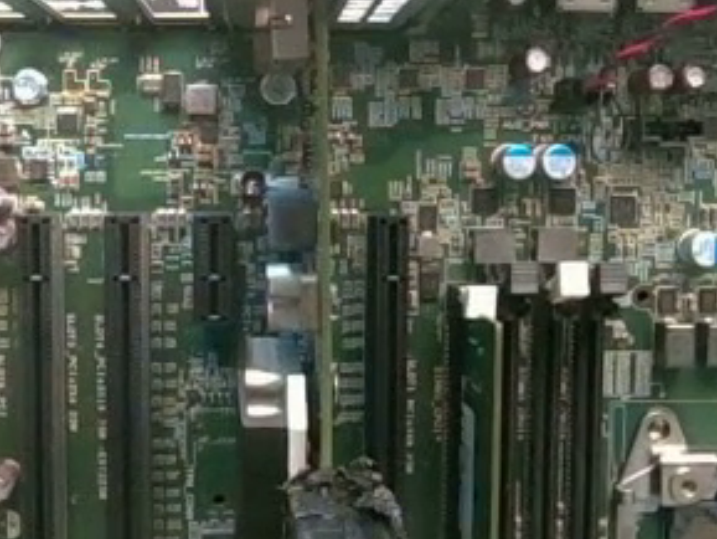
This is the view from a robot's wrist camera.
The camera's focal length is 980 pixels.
Tell me how far into the scene the surface at <681, 227> sits, measured from the camera.
[A] 9.5 inches
[B] 20.3 inches
[A] 9.5 inches
Range to the surface at <646, 125>?
[A] 9.3 inches
[B] 15.9 inches
[C] 5.4 inches
[A] 9.3 inches
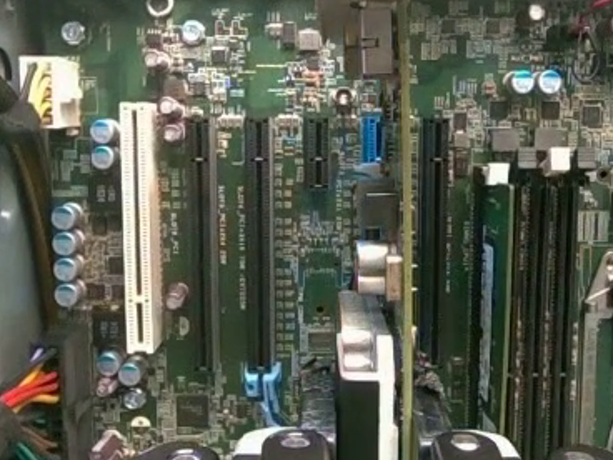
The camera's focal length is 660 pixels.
Tell me how far into the scene the surface at <30, 377> sits, measured from the camera.
[A] 4.8 inches
[B] 8.4 inches
[B] 8.4 inches
Range to the surface at <308, 17>?
[A] 8.9 inches
[B] 12.5 inches
[A] 8.9 inches
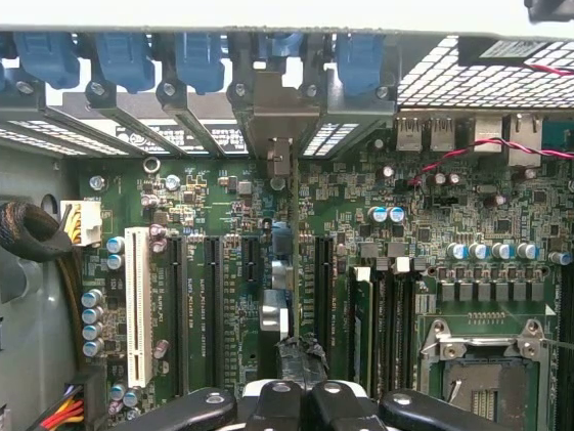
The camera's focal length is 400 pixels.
Tell me how far into the scene the surface at <136, 66> sits, measured from the camera.
[A] 6.7 inches
[B] 4.1 inches
[C] 2.5 inches
[D] 11.1 inches
[B] 4.1 inches
Range to the surface at <319, 99>?
[A] 2.5 inches
[B] 4.7 inches
[C] 1.3 inches
[B] 4.7 inches
